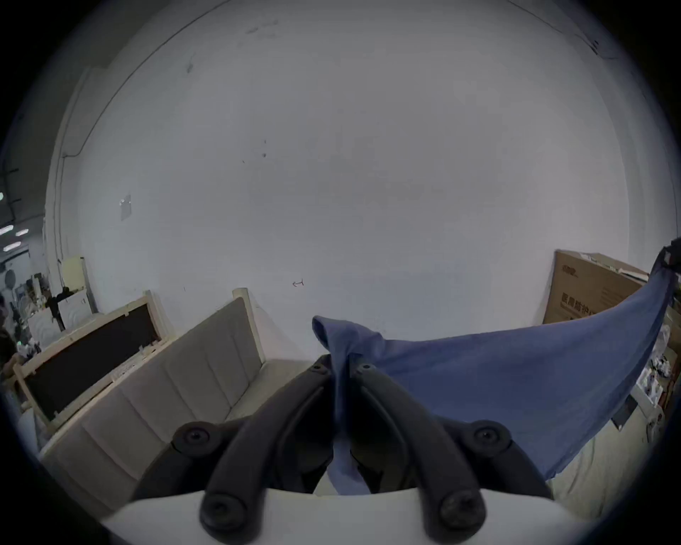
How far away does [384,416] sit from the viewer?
6.0cm

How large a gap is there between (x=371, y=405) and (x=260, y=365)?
96.4cm

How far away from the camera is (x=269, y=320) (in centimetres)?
87.9

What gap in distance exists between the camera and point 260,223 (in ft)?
2.51

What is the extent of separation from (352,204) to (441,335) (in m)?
0.66

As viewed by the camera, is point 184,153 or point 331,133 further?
point 184,153

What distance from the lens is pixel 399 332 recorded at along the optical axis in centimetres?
80.8

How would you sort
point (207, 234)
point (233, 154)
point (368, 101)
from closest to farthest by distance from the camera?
point (368, 101), point (233, 154), point (207, 234)

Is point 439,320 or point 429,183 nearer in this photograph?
point 429,183

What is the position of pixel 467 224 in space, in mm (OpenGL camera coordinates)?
(480, 184, -656)

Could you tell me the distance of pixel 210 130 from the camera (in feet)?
2.20

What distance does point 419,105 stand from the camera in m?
0.55

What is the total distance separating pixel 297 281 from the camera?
0.81 meters

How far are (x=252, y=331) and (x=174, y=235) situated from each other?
69.0cm

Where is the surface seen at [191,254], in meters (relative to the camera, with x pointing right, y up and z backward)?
(-0.772, 0.097, -0.857)

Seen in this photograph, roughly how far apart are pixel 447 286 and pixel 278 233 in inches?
27.70

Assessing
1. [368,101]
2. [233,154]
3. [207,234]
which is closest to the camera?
[368,101]

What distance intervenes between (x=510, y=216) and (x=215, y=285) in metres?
1.37

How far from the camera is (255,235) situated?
0.78 metres

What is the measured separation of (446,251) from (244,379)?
96.5 cm

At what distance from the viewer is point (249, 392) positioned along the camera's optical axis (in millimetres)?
696

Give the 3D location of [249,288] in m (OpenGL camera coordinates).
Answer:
(-0.409, -0.070, -0.850)
